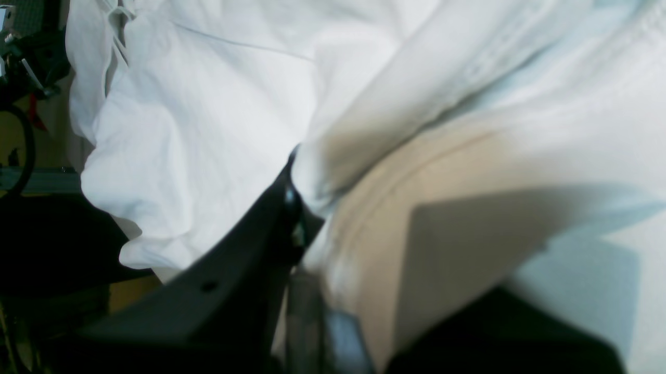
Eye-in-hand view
How much distance lies between pixel 237,252 and pixel 523,329, point to point?
[A] 0.027m
[B] 0.059m
Answer:
[B]
What is the distance between the camera and pixel 184,331?
[A] 0.046m
[B] 0.028m
[C] 0.017m
Answer:
[A]
I want to know how far pixel 237,252 is from the camera.
[A] 0.100m
[B] 0.067m
[C] 0.149m
[D] 0.044m
Answer:
[B]
Checking: how far is pixel 523,329 from my camera right now?
[A] 0.138m
[B] 0.048m
[C] 0.082m
Answer:
[B]
